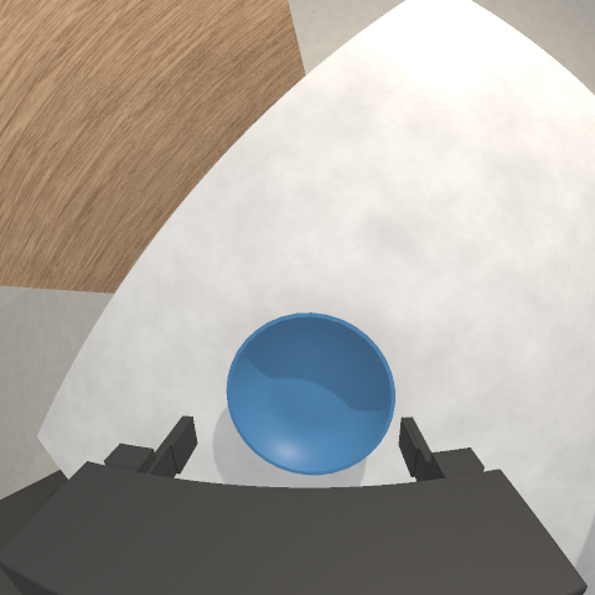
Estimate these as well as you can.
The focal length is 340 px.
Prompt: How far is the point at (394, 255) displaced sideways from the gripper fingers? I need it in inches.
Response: Right by 2.7 in.

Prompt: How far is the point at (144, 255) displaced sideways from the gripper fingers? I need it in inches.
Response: Left by 6.0 in.

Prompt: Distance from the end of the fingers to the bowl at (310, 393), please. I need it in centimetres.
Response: Around 13.4 cm.

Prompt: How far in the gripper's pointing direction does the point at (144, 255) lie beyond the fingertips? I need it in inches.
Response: Around 6.6 in.

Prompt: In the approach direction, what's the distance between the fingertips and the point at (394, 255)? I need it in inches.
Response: Around 5.7 in.

